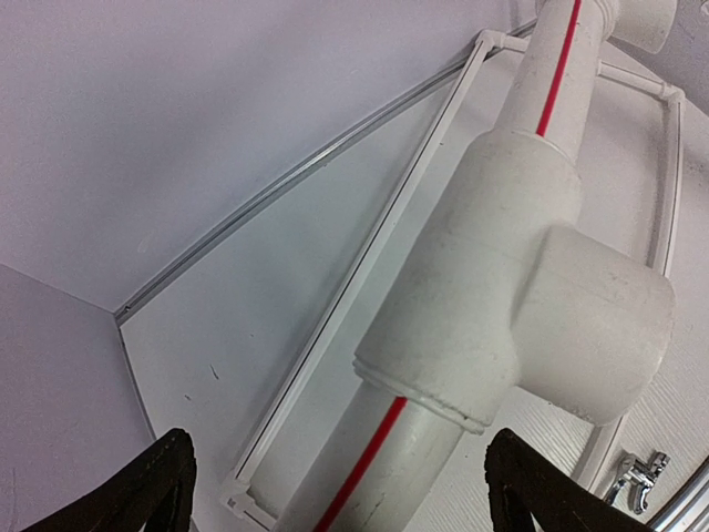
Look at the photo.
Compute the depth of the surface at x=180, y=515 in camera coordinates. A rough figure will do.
8 cm.
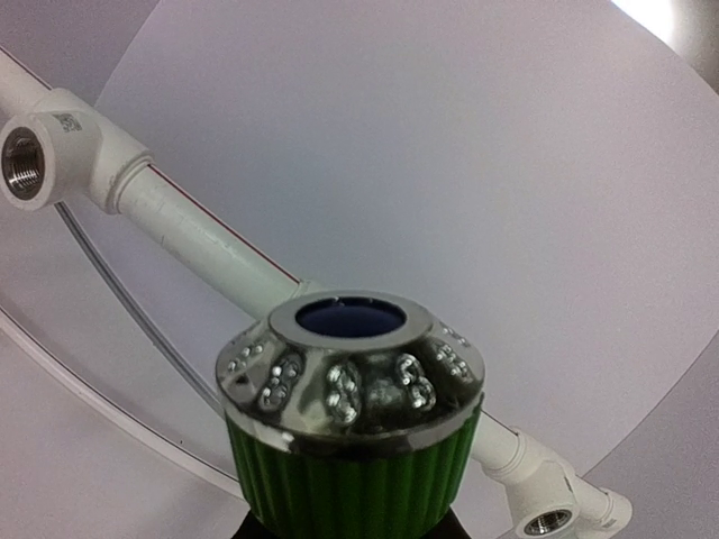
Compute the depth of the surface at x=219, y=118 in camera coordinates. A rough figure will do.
59 cm.
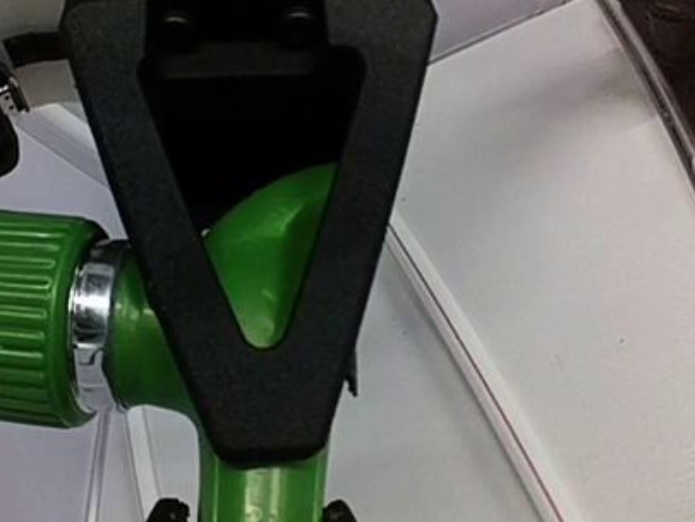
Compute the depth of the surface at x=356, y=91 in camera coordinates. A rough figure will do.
10 cm.
